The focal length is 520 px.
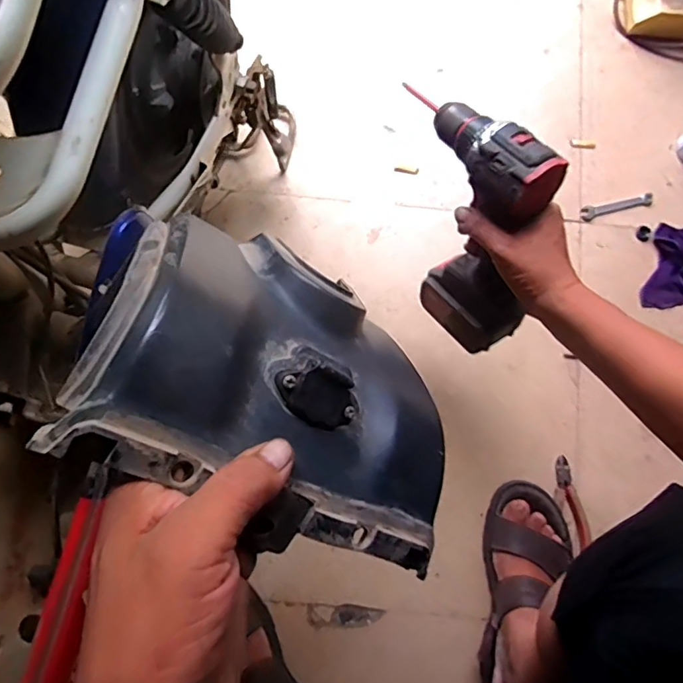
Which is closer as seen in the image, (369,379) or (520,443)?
(369,379)

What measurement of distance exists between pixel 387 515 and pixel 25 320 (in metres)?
0.37

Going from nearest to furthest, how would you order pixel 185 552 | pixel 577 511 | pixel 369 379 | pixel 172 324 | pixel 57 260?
pixel 185 552 < pixel 172 324 < pixel 369 379 < pixel 57 260 < pixel 577 511

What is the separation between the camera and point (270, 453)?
0.23m

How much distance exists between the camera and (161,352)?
0.22 m

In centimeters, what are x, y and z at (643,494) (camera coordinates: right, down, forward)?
(44.2, 22.4, 76.9)

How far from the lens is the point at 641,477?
77.1 cm

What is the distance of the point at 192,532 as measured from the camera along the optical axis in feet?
0.63

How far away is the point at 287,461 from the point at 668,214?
0.87 meters

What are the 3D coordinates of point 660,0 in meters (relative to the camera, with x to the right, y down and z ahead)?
(0.512, -0.547, 0.848)

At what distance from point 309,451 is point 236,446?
0.04 metres

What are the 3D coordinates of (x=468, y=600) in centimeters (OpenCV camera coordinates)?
(18.3, 37.5, 75.7)

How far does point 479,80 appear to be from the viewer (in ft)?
2.90

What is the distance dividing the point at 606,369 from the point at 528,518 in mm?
336

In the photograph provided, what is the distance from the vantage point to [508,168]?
1.499 ft

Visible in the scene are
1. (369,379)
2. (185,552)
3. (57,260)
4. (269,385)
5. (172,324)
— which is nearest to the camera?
(185,552)

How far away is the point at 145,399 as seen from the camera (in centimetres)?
21.8

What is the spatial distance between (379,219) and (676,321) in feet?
1.69

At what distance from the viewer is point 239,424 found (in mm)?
241

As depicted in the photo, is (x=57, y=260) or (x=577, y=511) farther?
(x=577, y=511)

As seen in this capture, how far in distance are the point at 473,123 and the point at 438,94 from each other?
0.46 meters

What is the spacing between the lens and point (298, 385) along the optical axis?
0.842 feet

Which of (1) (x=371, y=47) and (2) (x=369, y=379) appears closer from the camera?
(2) (x=369, y=379)
